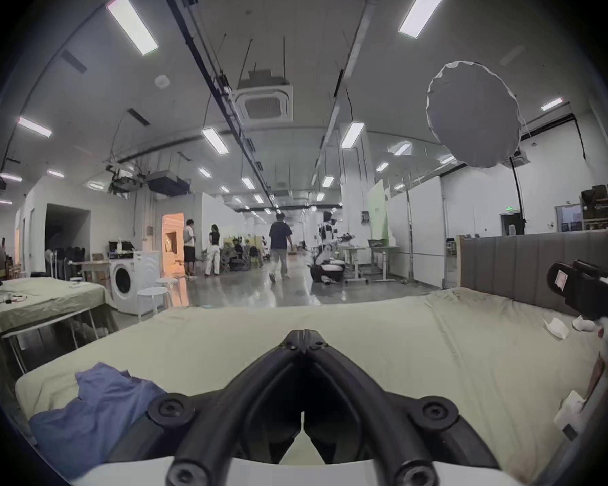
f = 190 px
the surface at (x=183, y=324) further from lens than the surface at (x=366, y=225)
Answer yes or no.
No
distance camera the surface at (x=398, y=273)
3.95 meters
What depth does the camera see the surface at (x=390, y=260) at?
4.34 meters
Tell me the distance from the camera to the surface at (x=327, y=243).
4.18 meters
So how far away from us is the surface at (x=265, y=156) in this picture?
7.87 meters
how far apart the surface at (x=398, y=273) and the surface at (x=327, y=243)
1.77 meters
I'm wondering how far the surface at (x=366, y=225) is from the surface at (x=183, y=324).
6.19 meters
How far from the surface at (x=394, y=153) is the surface at (x=265, y=156)?
5.68 meters
